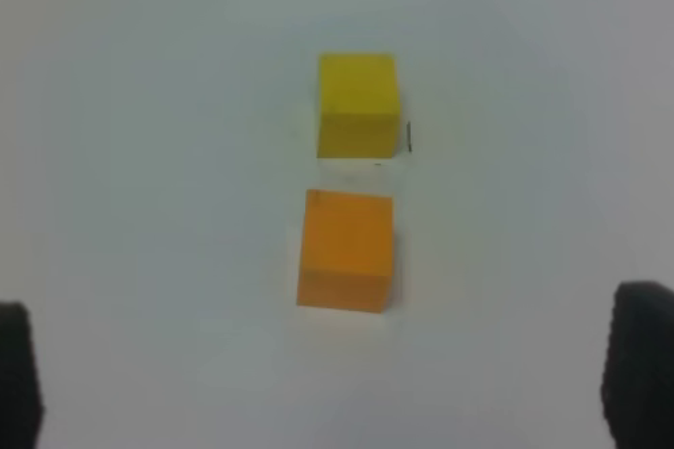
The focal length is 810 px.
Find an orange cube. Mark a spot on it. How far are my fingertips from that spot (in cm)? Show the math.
Where the fingertips would meet: pixel (312, 338), depth ~ 12.0 cm
Orange cube: pixel (347, 250), depth ~ 35.6 cm
Forward = object depth - fingertip depth = 35.6 - 12.0 = 23.6 cm
Right of the fingertips ~ 2.5 cm
Down from the fingertips ~ 2.2 cm
Distance = sqrt(forward**2 + right**2 + down**2) = sqrt(23.6**2 + 2.5**2 + 2.2**2) = 23.8 cm
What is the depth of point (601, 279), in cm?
38.5
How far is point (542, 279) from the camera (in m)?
0.385
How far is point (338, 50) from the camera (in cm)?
47.8
